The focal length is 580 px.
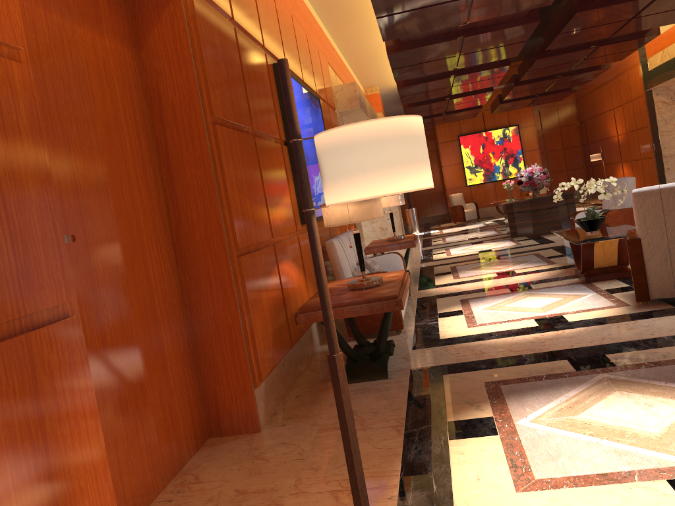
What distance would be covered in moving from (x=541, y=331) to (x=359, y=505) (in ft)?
10.8

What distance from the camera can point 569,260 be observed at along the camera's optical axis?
304 inches

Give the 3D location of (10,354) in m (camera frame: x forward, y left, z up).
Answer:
(1.55, 0.87, -0.33)

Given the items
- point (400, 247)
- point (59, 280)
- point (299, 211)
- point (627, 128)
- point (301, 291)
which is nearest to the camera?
point (59, 280)

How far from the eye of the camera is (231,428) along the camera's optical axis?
3.48 m

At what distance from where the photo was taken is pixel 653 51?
13.9 m

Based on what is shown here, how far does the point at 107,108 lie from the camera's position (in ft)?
9.79

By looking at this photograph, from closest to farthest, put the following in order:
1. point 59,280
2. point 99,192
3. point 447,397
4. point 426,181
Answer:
point 426,181
point 59,280
point 99,192
point 447,397

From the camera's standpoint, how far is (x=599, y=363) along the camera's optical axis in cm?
361

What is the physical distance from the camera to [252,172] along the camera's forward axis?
401 centimetres

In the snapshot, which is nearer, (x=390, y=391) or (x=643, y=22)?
(x=390, y=391)

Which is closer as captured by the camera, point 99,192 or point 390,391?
point 99,192

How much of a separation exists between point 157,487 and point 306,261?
102 inches

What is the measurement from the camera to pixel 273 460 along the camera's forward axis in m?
3.02

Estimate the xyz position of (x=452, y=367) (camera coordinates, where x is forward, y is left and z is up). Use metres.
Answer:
(4.04, -0.79, -0.96)

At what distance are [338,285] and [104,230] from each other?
229cm

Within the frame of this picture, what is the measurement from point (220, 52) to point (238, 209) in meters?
1.04

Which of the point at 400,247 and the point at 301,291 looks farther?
the point at 400,247

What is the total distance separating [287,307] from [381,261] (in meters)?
2.74

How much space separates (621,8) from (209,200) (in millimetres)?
7368

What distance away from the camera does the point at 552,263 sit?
25.2ft

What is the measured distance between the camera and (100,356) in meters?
2.57

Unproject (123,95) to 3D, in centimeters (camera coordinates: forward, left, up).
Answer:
(318, 116, 73)
